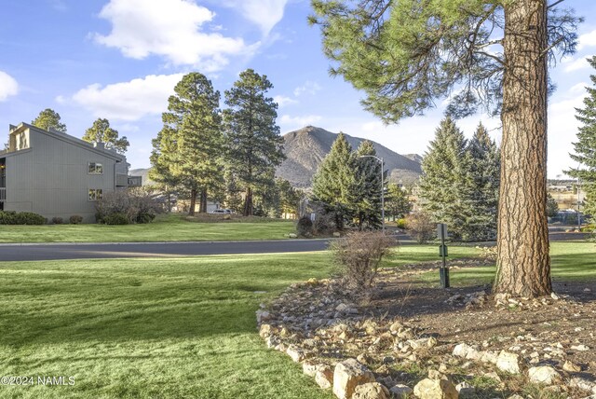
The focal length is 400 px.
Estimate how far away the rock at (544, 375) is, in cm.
352.5
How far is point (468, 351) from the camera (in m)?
4.324
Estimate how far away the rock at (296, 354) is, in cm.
451.4
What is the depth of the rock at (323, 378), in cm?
374.6
